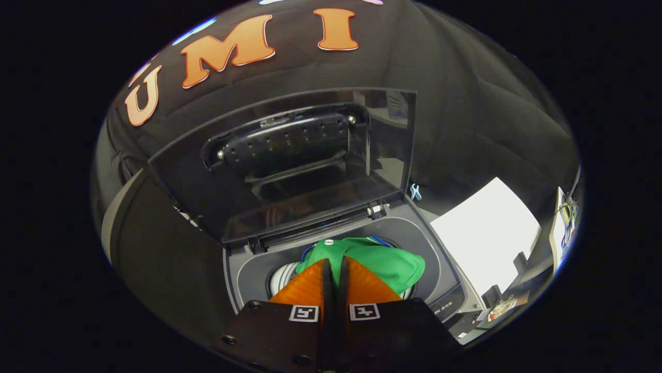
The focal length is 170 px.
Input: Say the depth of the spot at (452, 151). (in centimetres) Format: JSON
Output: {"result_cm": 78.9}
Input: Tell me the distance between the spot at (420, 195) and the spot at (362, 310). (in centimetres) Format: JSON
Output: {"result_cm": 114.6}
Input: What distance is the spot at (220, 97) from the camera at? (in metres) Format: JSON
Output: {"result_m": 0.408}
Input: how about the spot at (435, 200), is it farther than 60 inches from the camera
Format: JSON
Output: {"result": false}
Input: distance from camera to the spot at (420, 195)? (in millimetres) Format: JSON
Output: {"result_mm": 1054}
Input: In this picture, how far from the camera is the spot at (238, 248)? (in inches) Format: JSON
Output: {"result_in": 11.3}
